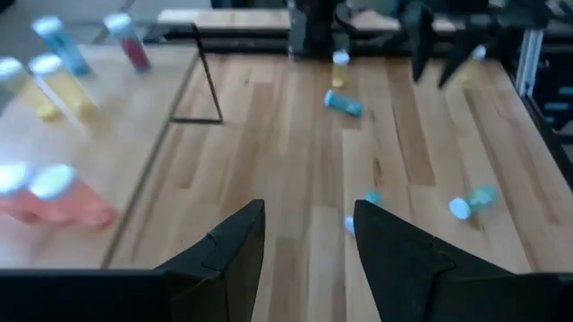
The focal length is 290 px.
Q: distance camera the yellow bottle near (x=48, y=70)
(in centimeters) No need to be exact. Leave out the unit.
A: 27
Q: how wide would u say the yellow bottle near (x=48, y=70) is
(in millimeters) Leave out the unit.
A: 24
